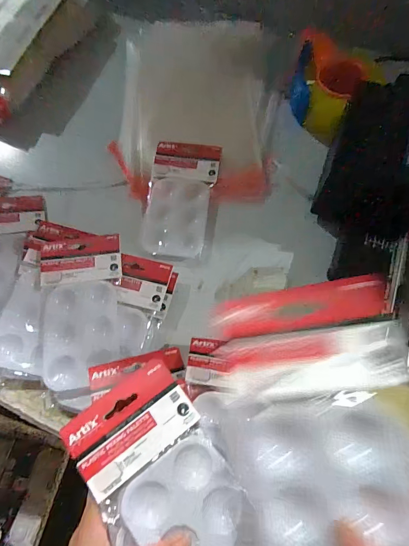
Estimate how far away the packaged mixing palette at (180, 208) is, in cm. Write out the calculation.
Endpoints: (190, 144), (169, 258)
Physical size ≈ 17.0 cm
Size in pixels = √((190 − 169)² + (258 − 144)²) = 116 px
Focal length ≈ 310 px
Distance from the camera = focal length × physical size / size in pixels = 310 × 17.0 / 116 = 45.4 cm
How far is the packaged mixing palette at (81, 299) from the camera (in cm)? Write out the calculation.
Endpoints: (80, 238), (80, 388)
Physical size ≈ 18.5 cm
Size in pixels = 388 − 238 = 150 px
Distance from the camera = focal length × physical size / size in pixels = 310 × 18.5 / 150 = 38.2 cm
